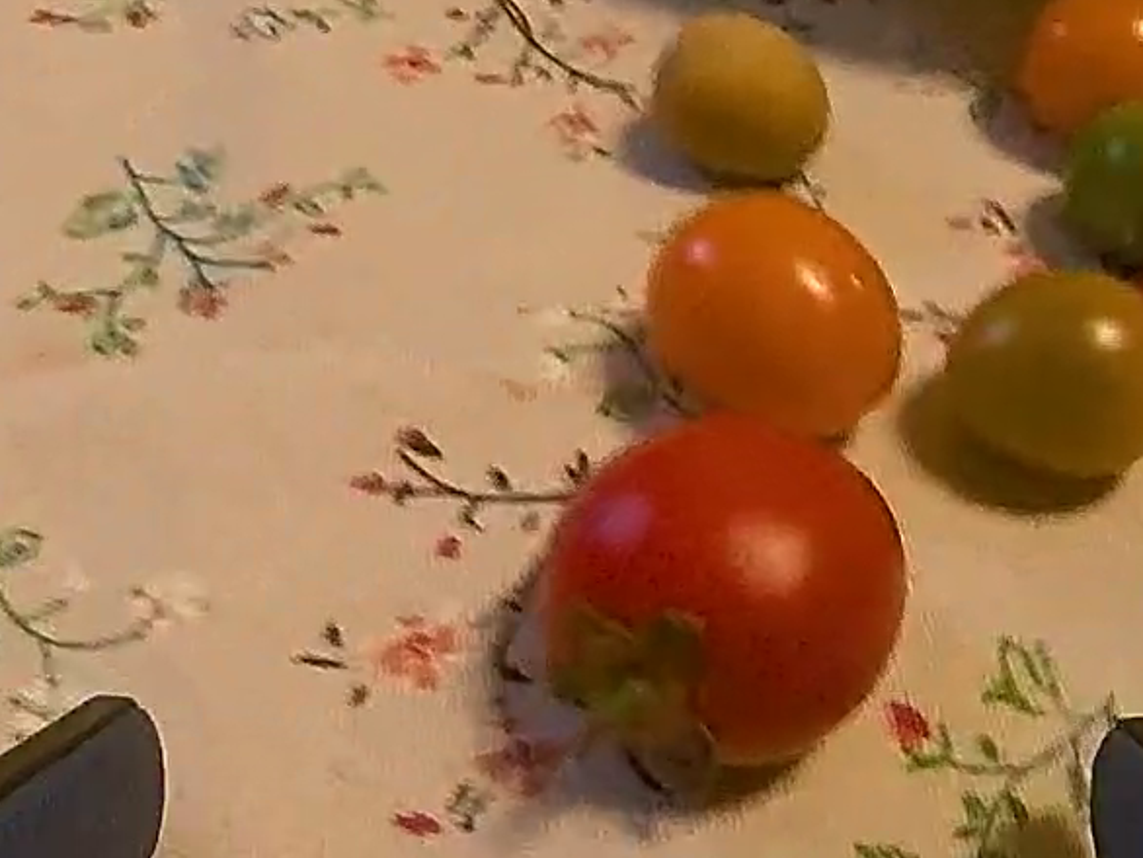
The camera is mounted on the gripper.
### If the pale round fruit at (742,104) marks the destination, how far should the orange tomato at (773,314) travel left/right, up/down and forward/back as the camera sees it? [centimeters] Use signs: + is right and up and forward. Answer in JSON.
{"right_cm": -0.1, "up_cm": 3.5, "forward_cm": 4.0}

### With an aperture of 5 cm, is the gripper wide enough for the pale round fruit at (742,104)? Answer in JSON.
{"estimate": true}

